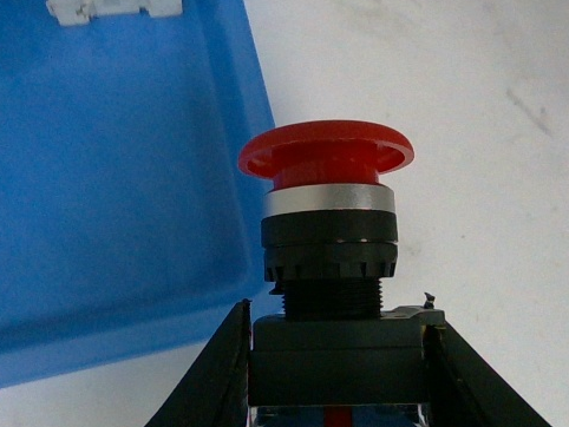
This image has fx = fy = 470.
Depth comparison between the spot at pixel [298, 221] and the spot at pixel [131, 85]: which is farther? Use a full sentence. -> Seen from the camera, of the spot at pixel [298, 221] and the spot at pixel [131, 85] the further one is the spot at pixel [131, 85].
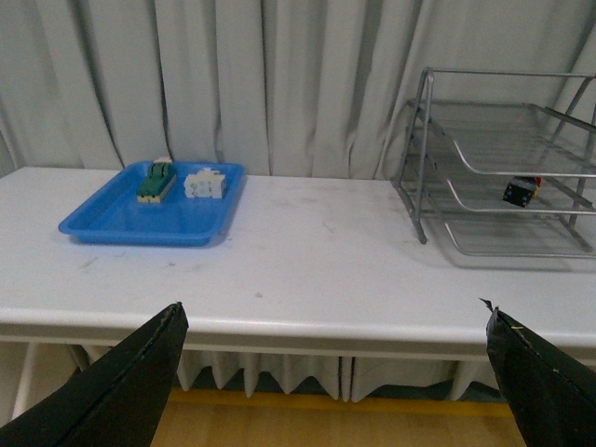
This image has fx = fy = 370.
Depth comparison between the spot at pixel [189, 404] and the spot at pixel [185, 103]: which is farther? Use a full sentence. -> Seen from the camera, of the spot at pixel [189, 404] and the spot at pixel [185, 103] the further one is the spot at pixel [189, 404].
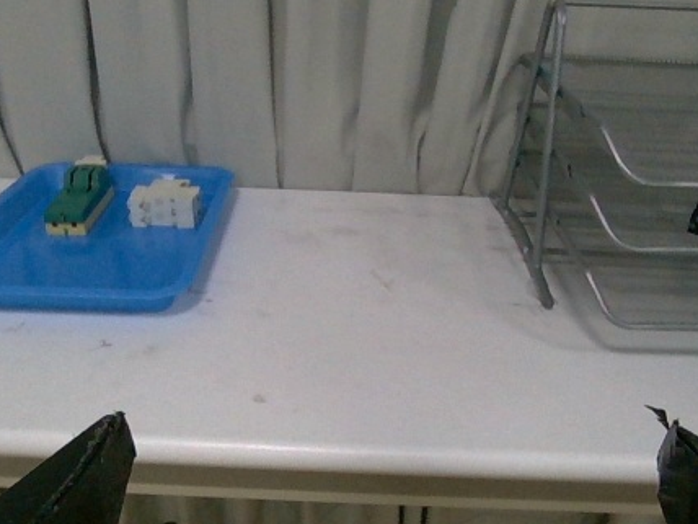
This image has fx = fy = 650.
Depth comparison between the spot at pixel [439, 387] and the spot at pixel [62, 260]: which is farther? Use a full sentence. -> Seen from the camera, of the spot at pixel [439, 387] and the spot at pixel [62, 260] the further one is the spot at pixel [62, 260].
